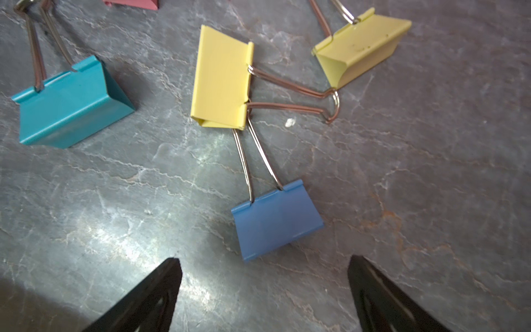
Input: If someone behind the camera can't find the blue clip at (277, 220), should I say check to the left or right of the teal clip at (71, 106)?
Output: Right.
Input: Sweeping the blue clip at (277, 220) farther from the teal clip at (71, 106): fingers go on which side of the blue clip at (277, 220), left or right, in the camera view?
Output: Left.
